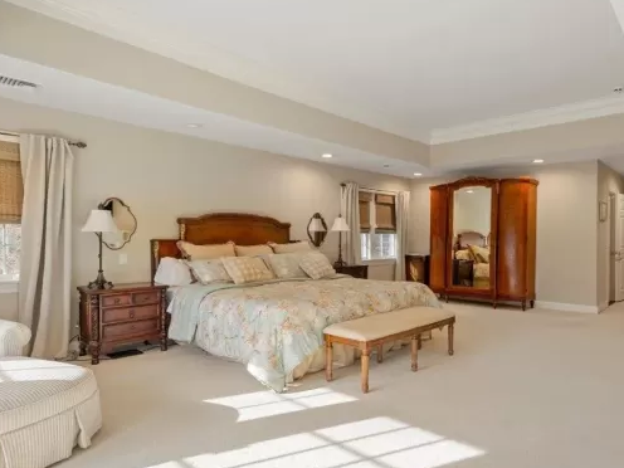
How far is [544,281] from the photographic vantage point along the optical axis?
7.03 m

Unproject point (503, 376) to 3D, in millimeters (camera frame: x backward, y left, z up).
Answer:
(-3628, -1616, -1200)

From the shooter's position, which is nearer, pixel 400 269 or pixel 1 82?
pixel 1 82

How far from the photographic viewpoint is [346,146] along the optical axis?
5.78 meters

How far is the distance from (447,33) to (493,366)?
289 centimetres

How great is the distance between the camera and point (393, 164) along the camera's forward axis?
695 cm

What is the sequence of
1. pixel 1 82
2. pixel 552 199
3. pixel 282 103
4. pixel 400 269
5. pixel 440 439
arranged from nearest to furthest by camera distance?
pixel 440 439
pixel 1 82
pixel 282 103
pixel 552 199
pixel 400 269

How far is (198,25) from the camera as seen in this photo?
145 inches

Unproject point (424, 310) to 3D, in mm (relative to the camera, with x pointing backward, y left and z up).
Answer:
(-4355, -1119, -752)

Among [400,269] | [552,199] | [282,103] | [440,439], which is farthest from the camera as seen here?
[400,269]

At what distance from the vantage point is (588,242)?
6517mm

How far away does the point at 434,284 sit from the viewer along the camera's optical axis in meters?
7.83

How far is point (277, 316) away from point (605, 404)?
2.51 metres

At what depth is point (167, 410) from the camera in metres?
3.11

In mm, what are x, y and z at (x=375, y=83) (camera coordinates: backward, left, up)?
(-4805, -690, 1596)

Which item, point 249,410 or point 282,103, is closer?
point 249,410

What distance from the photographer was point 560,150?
18.6 ft

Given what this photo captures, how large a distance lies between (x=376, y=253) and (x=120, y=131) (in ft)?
15.4

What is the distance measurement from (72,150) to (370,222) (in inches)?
186

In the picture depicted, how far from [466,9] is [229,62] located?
218 cm

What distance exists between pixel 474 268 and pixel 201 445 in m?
5.83

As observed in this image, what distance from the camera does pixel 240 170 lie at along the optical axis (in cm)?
603

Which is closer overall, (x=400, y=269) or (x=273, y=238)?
(x=273, y=238)
